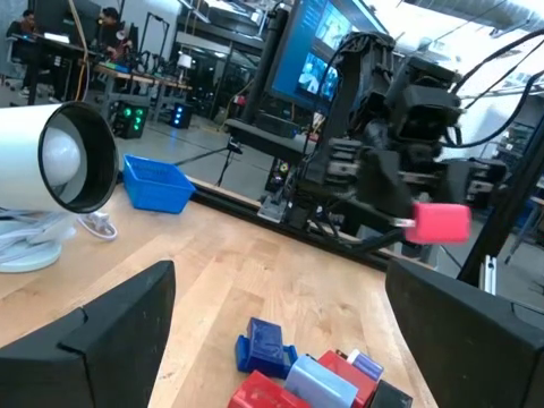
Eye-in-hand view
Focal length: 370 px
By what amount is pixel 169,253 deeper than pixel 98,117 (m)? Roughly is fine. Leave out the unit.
0.14
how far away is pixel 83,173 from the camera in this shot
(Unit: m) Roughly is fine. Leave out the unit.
0.39
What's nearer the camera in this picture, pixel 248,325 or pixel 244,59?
pixel 248,325
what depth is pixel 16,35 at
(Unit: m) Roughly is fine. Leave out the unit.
3.17
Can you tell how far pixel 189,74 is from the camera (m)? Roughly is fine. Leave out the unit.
4.58
